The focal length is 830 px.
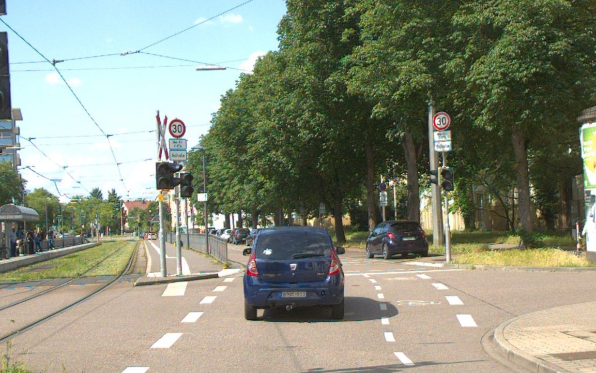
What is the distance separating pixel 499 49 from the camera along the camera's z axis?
85.0 feet

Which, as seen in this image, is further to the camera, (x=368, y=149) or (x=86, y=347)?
(x=368, y=149)

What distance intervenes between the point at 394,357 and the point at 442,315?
14.3ft

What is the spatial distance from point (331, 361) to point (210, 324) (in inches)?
169

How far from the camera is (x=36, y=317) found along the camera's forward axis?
598 inches

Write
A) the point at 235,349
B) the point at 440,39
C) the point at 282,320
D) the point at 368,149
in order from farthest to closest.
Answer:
the point at 368,149 → the point at 440,39 → the point at 282,320 → the point at 235,349

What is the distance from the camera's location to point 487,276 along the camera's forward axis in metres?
21.4

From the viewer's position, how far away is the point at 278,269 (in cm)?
1345

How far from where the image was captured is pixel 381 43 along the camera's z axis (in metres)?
30.7

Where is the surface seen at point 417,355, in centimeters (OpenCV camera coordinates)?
(148, 199, 1028)

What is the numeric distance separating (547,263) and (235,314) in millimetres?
11474

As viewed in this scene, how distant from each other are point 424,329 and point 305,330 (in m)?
1.83

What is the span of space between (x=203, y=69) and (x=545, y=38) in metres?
16.0

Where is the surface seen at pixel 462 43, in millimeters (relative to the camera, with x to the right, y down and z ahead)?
(5821, -4784, 29647)

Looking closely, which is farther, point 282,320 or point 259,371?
point 282,320

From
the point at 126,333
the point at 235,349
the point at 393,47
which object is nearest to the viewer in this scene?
the point at 235,349

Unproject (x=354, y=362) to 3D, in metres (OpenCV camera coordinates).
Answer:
(0.65, 1.95, 9.63)

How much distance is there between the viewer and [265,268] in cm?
1350

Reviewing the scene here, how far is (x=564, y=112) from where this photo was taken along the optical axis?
29.3 metres

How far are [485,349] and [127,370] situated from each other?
179 inches

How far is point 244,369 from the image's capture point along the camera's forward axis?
9.13 m

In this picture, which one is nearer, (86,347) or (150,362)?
(150,362)

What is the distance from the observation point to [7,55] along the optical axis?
23.9 ft
